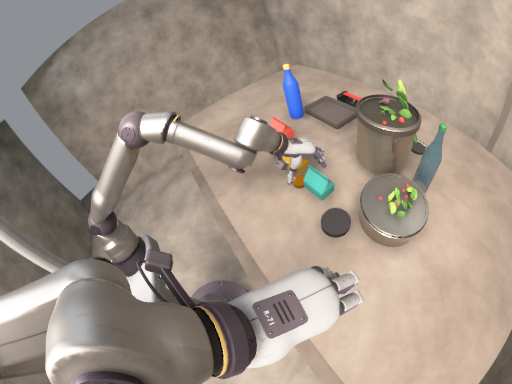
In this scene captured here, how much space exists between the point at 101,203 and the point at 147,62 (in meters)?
1.90

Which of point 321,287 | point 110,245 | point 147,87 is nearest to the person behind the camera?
point 321,287

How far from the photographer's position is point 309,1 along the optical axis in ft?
4.04

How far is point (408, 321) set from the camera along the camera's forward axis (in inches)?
12.85

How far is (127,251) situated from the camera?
583 millimetres

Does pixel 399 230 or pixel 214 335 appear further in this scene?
pixel 399 230

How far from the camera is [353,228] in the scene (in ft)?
1.74

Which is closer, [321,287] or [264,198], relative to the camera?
[321,287]

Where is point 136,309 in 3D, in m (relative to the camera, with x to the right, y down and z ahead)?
(-0.070, 0.069, 0.091)

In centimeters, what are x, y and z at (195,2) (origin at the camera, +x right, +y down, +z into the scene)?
(-63.1, -197.8, 140.7)

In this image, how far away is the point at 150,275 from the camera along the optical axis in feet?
1.91

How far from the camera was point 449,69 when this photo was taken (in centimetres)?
68.9

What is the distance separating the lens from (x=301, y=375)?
32.18 inches

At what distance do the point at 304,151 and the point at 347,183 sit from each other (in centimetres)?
20.3

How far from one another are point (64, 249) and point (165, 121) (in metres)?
2.34

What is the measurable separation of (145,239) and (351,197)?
745mm

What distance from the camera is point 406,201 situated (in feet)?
1.43

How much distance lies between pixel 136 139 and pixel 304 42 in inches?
82.86

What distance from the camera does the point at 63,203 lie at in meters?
1.80

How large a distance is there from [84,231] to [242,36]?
3.16 meters

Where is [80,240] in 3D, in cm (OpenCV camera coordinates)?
(-219.4, 60.6, 183.3)

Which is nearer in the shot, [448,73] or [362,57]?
[448,73]

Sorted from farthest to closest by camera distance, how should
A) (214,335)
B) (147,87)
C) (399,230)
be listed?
(147,87) → (399,230) → (214,335)
